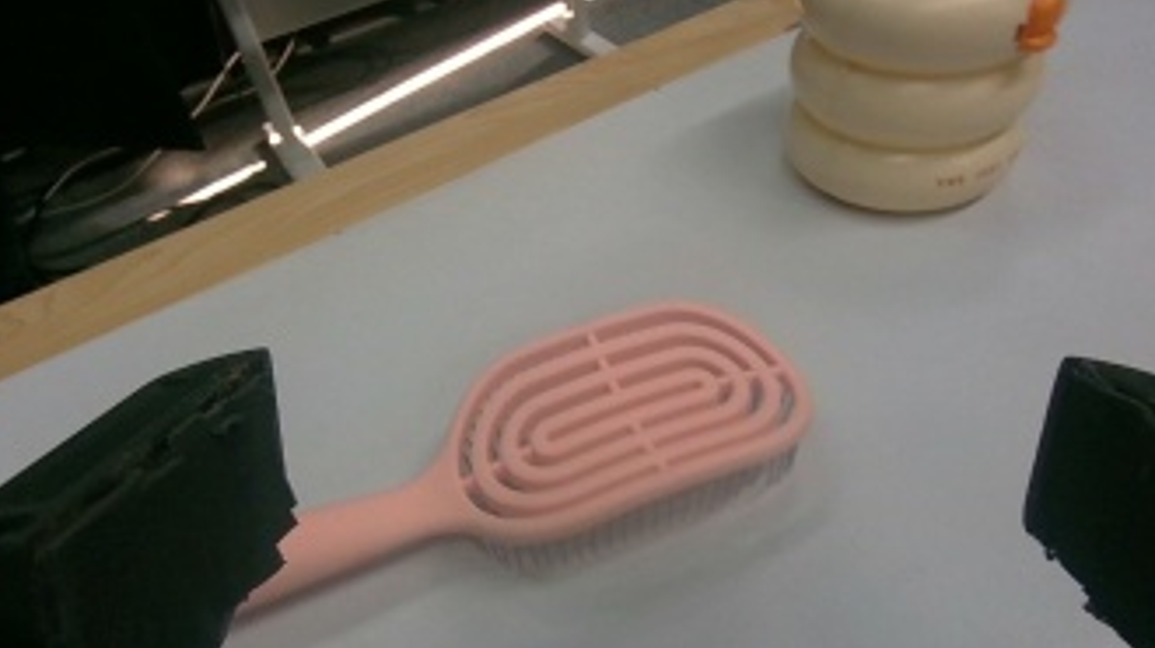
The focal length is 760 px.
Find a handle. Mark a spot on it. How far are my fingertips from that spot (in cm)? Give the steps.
Where the fingertips would meet: at (653, 397), depth ~ 11.2 cm
Handle: at (351, 534), depth ~ 22.4 cm
Ahead = object depth - fingertip depth = 22.4 - 11.2 = 11.2 cm
Right of the fingertips ~ -7.9 cm
Down from the fingertips ~ 4.7 cm
Total distance = sqrt(ahead**2 + right**2 + down**2) = sqrt(11.2**2 + (-7.9)**2 + 4.7**2) = 14.5 cm
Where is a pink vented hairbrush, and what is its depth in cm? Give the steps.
Position in the image: (638, 418)
Edges: (479, 383), (549, 562)
Apparent size = sqrt((549 - 479)**2 + (562 - 383)**2) = 192 px
Real size ~ 6.1 cm
Distance = focal length * real size / apparent size = 760 * 6.1 / 192 = 24.1 cm
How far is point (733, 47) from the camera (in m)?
0.492
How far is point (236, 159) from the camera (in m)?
1.651
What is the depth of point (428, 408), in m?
0.286
